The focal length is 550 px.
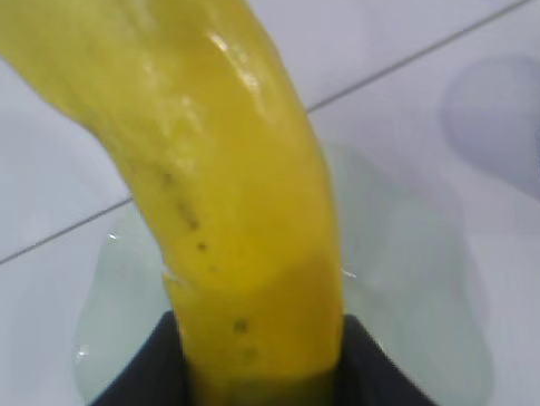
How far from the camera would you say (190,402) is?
4.06 inches

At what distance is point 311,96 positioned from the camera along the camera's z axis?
38.4cm

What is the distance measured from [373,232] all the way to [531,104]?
13.5 cm

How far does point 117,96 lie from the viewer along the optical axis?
7.3cm

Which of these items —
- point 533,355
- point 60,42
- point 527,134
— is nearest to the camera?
point 60,42

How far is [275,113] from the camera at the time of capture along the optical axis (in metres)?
0.076

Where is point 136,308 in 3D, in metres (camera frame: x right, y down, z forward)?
(-0.080, 0.063, 0.323)

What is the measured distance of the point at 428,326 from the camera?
12.85 inches

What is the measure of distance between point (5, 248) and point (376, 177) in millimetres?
260

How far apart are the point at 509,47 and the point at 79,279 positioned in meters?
0.326

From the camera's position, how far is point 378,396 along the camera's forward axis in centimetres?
8.5

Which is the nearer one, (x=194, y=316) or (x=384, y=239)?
(x=194, y=316)

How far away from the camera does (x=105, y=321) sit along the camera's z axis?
329 millimetres

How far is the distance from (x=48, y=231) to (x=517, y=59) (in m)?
0.337

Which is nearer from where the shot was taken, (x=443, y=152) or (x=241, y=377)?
(x=241, y=377)

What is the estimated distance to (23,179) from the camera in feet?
1.293

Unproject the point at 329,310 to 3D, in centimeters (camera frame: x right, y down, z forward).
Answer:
(1.0, 1.8, 9.1)

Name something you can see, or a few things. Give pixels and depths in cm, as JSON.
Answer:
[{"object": "curved yellow banana", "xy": [227, 204], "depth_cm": 7.7}]
